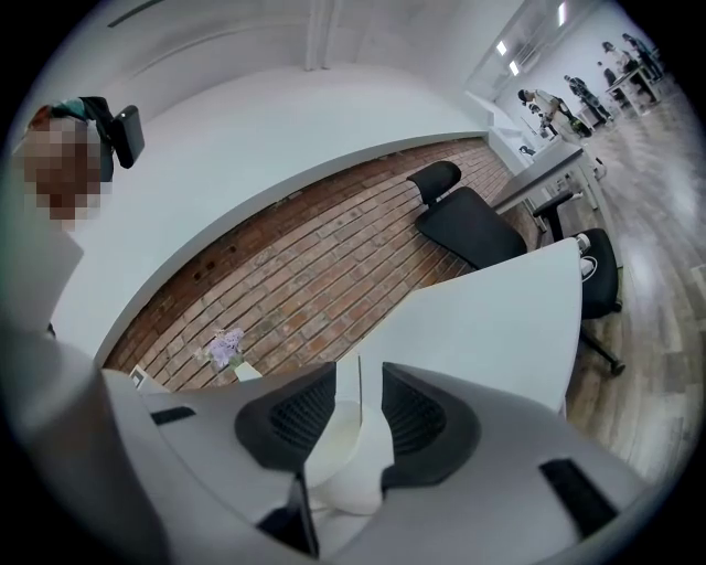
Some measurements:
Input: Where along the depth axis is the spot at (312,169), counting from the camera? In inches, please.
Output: About 25.3 in
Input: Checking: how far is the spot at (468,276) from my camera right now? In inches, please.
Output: About 17.6 in
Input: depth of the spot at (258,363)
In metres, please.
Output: About 0.563 m
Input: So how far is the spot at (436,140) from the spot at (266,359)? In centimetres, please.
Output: About 183.6 cm
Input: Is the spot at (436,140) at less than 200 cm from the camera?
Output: Yep
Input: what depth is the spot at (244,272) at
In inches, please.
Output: About 24.5 in
